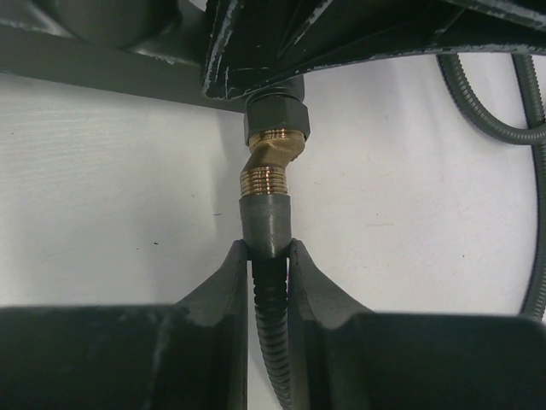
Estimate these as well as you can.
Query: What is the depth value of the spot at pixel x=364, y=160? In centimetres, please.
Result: 23.7
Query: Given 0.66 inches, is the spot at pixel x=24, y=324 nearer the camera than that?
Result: No
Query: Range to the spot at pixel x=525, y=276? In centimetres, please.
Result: 31.0
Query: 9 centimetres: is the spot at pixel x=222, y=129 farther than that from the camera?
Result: Yes
